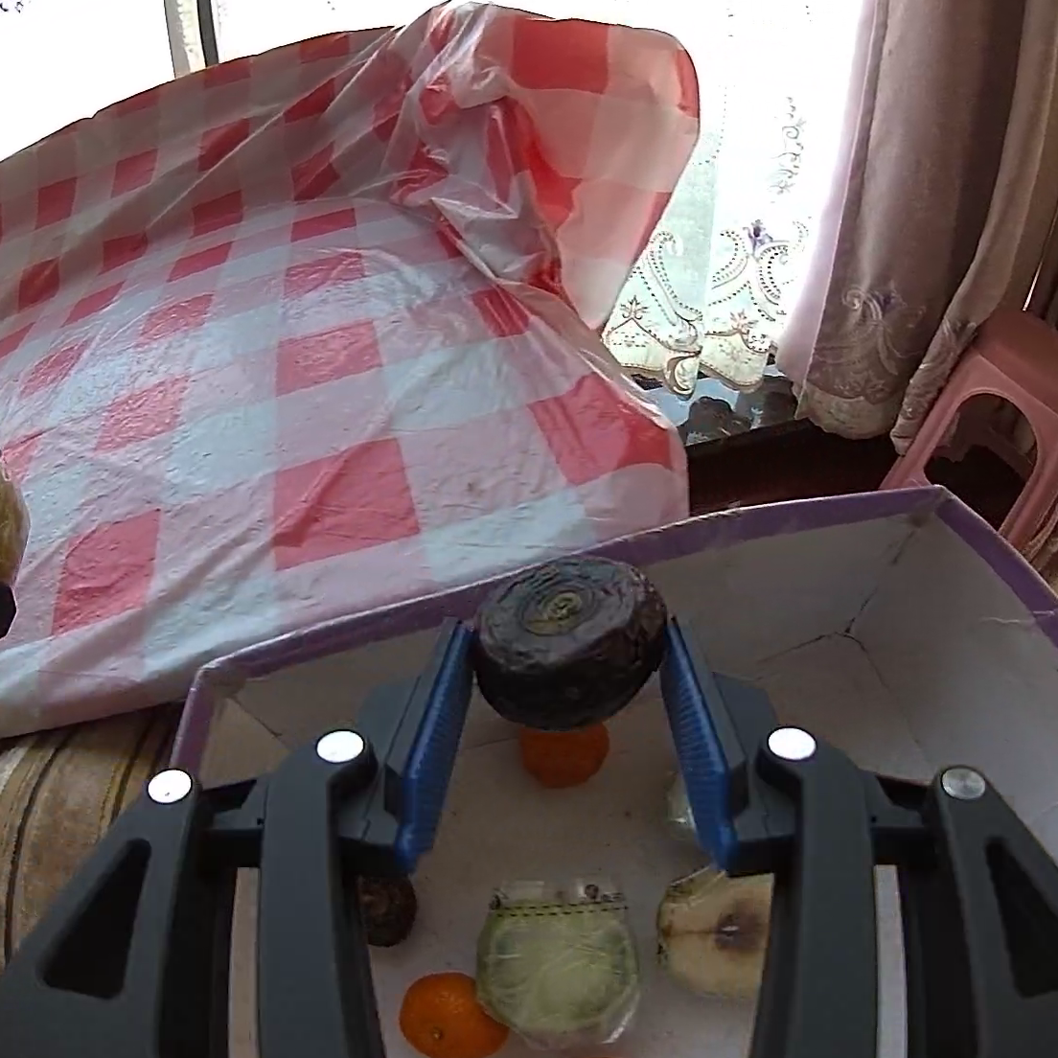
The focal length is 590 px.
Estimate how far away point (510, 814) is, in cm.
23.2
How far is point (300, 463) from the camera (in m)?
0.23
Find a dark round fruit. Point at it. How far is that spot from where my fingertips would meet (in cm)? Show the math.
Where the fingertips would meet: at (573, 652), depth ~ 12.9 cm
Dark round fruit: at (568, 639), depth ~ 10.6 cm
Forward = object depth - fingertip depth = 10.6 - 12.9 = -2.3 cm
Right of the fingertips ~ -0.1 cm
Down from the fingertips ~ -0.9 cm
Straight-line distance = sqrt(forward**2 + right**2 + down**2) = sqrt((-2.3)**2 + (-0.1)**2 + (-0.9)**2) = 2.5 cm
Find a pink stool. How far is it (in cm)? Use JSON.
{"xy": [1021, 358], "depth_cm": 73.6}
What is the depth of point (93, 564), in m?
0.19
